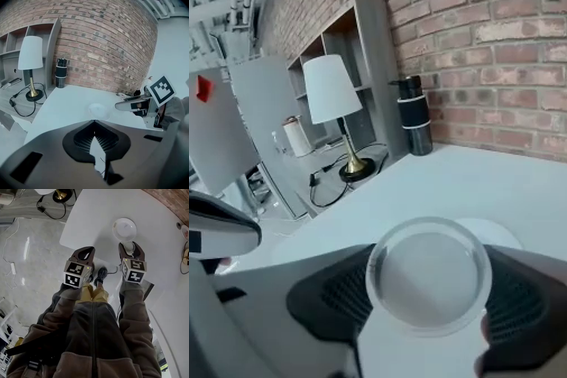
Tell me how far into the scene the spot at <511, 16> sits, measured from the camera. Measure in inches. 7.0
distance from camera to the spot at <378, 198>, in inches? 16.5
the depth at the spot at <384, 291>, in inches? 3.5
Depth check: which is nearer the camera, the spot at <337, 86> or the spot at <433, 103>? spot at <337, 86>
